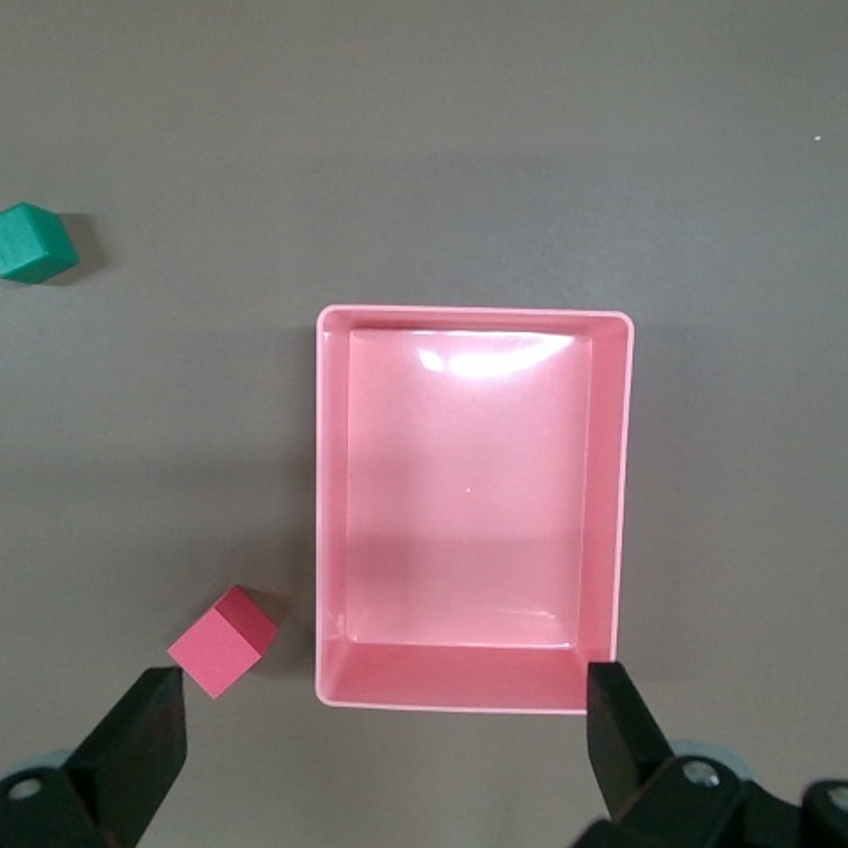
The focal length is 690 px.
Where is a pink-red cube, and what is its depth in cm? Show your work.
Position in the image: (225, 643)
Edges: (191, 675), (260, 609)
Apparent size = √((260 - 191)² + (675 - 609)²) = 95 px
Physical size ≈ 8.1 cm
Depth = focal length × physical size / apparent size = 690 × 8.1 / 95 = 58.8 cm
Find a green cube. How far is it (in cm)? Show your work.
Position in the image: (25, 239)
Edges: (10, 209), (45, 280)
Apparent size = √((45 - 10)² + (280 - 209)²) = 79 px
Physical size ≈ 6.4 cm
Depth = focal length × physical size / apparent size = 690 × 6.4 / 79 = 55.9 cm
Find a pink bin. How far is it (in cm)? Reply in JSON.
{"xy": [472, 424], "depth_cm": 62.3}
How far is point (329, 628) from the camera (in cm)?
58.4
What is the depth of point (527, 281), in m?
0.61
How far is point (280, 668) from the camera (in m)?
0.66
